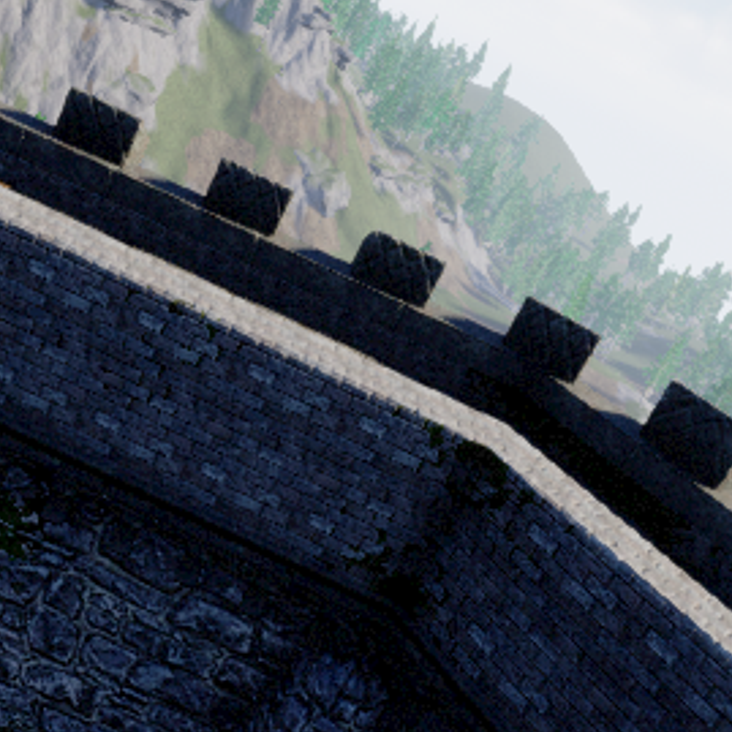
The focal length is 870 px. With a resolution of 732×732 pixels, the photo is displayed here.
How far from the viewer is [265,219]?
47.7ft

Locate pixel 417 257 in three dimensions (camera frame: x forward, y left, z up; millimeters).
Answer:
(14740, -846, 1897)

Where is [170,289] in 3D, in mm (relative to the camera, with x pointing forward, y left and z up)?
(10649, 2451, 975)

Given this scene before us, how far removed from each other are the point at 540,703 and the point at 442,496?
8.00 feet

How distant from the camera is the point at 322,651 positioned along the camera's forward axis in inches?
498

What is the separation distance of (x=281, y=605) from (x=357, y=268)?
18.1ft

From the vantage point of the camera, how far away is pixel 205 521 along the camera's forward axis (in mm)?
11585

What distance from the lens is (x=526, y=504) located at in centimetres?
1078

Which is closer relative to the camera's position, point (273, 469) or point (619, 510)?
point (273, 469)

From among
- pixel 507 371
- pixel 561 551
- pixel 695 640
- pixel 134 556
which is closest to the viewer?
pixel 695 640

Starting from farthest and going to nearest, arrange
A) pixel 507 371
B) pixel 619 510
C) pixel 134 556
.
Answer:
pixel 507 371 > pixel 619 510 > pixel 134 556

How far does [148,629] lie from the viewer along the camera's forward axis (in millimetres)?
12875

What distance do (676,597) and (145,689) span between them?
759cm

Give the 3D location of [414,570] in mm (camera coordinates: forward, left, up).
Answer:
(11788, -577, -2517)

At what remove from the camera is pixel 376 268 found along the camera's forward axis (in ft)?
48.6

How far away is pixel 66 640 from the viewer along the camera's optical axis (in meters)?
13.0

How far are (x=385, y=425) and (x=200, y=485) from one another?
8.32ft

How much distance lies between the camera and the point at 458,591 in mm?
11376

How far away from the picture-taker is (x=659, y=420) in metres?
14.2

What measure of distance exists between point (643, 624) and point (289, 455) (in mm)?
4335

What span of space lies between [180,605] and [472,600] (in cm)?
417

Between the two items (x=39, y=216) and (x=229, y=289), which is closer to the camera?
(x=39, y=216)

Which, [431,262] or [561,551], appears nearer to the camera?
[561,551]
